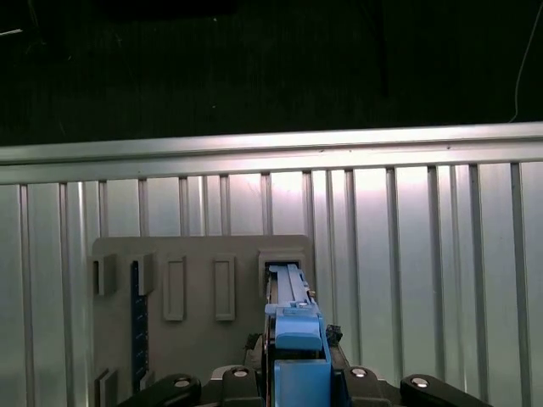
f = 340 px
Operator: Between the disk at x=293, y=331 and the spot at pixel x=510, y=49, which is nearer the lens?
Robot: the disk at x=293, y=331
Operator: Compute the norm of the vector from the spot at pixel x=510, y=49 to the disk at x=293, y=331.
Robot: 139.7 cm
Operator: Which one is more in the foreground, the spot at pixel x=149, y=48 or the spot at pixel x=426, y=181?
Robot: the spot at pixel x=426, y=181
Operator: Measure the spot at pixel x=424, y=85 to the spot at pixel x=149, y=48, straight line.
Robot: 94.2 cm
Operator: Tell me the distance from the viewpoint to the spot at pixel x=17, y=235.
Robot: 32.3 cm
Operator: Determine the distance from the spot at pixel x=145, y=44 to the spot at pixel x=3, y=310.
Robot: 106.6 cm
